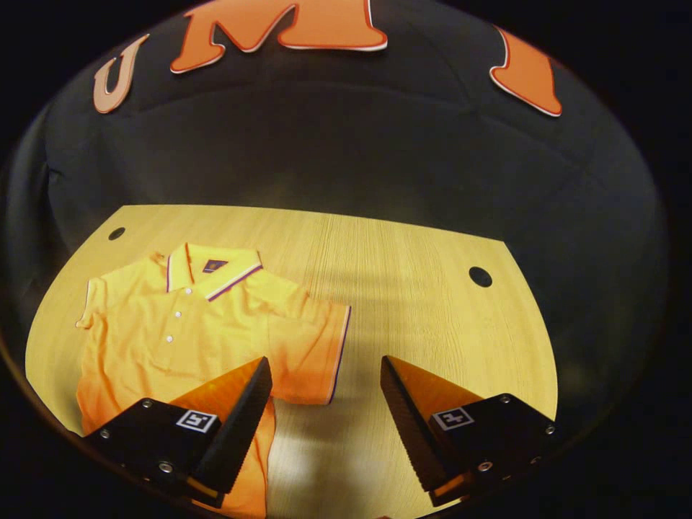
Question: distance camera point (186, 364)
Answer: 18.6 centimetres

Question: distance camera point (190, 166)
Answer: 35.1 centimetres

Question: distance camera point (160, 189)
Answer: 39.0 centimetres

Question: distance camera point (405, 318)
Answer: 25.8 centimetres

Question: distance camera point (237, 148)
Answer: 33.1 centimetres

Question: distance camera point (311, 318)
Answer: 25.0 centimetres

